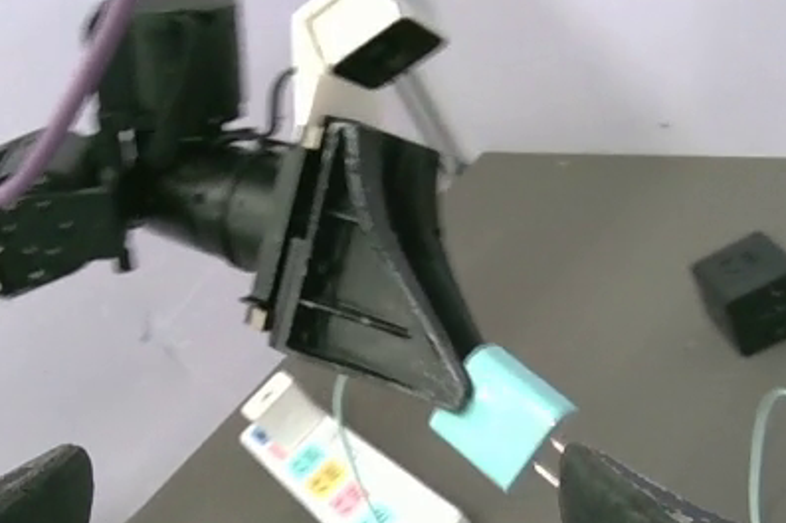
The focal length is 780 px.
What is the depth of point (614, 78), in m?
0.796
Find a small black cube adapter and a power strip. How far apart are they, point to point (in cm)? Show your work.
Small black cube adapter: pixel (755, 292), depth ≈ 54.7 cm
Power strip: pixel (294, 440), depth ≈ 74.8 cm
Gap across the image ≈ 36.3 cm
Depth gap = 74.8 - 54.7 = 20.1 cm
Total distance = √(gap across the image² + depth gap²) = √(36.3² + 20.1²) = 41.5 cm
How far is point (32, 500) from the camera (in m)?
0.118
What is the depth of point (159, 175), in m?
0.371
